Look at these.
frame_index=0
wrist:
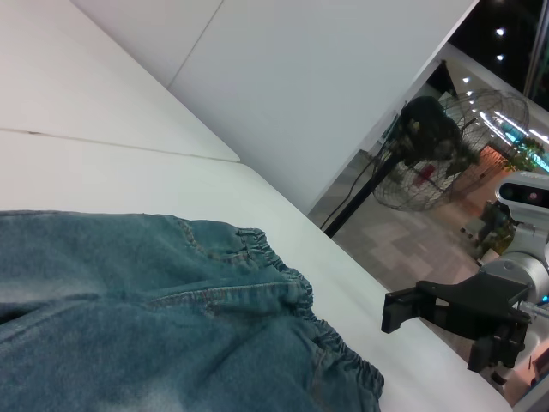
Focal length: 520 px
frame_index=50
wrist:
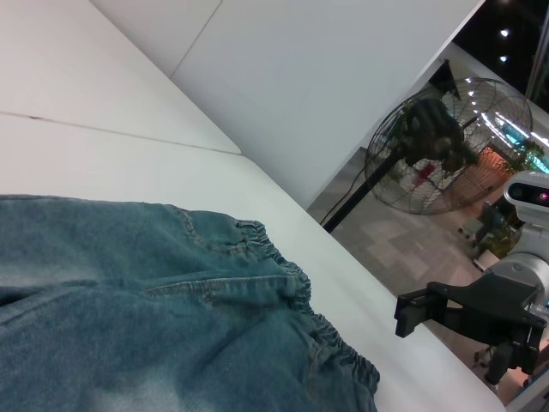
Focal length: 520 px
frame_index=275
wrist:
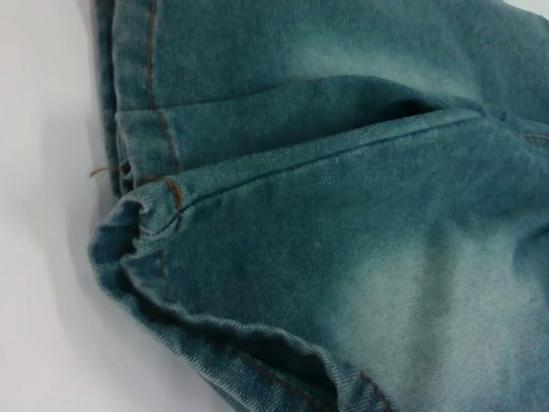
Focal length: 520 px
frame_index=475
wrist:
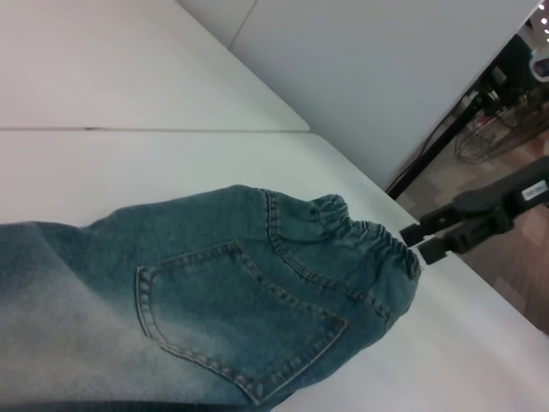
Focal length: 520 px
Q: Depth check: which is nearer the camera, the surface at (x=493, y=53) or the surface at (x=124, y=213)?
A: the surface at (x=124, y=213)
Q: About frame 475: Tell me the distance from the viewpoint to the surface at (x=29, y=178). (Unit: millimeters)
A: 368mm from the camera.
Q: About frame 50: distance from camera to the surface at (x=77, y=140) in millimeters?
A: Maybe 541mm.
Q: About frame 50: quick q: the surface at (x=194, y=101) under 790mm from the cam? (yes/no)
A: no
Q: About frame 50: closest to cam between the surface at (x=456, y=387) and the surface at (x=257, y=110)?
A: The surface at (x=456, y=387), by the look of it.
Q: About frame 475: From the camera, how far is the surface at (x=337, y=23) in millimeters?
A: Somewhere near 837mm.
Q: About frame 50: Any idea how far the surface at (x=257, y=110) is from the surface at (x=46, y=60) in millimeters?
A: approx 393mm
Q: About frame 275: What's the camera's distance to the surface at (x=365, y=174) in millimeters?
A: Depth: 240mm.
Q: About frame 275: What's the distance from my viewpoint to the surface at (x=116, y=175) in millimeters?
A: Close to 194mm.
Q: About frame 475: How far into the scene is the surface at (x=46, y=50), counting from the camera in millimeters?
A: I'd estimate 529mm.
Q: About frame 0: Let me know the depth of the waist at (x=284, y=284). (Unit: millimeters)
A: I'd say 489mm.
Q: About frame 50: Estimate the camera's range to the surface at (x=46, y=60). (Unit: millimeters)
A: 663mm.
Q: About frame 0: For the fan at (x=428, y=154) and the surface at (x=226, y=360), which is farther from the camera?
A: That would be the fan at (x=428, y=154).
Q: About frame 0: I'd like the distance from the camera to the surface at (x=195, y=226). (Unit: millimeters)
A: 528mm.
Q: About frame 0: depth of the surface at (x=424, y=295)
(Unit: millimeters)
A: That's 473mm.
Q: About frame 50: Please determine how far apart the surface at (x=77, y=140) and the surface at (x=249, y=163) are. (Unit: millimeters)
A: Roughly 405mm in a straight line.
